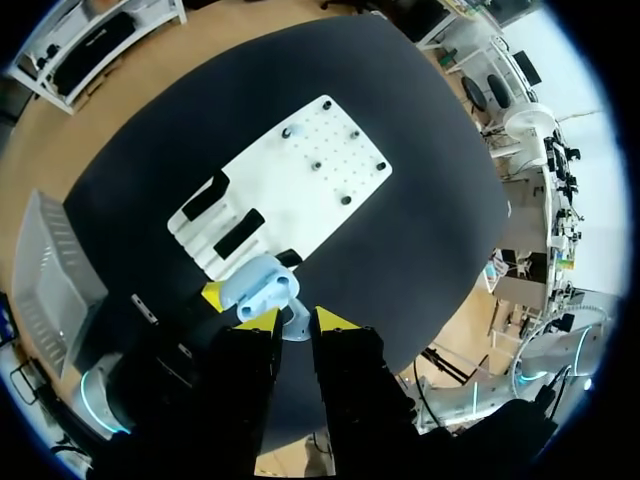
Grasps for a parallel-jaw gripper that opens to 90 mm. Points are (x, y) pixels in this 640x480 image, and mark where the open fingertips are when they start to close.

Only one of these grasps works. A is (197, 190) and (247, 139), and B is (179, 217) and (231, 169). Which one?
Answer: B

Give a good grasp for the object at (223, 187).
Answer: [[198, 186], [219, 210]]

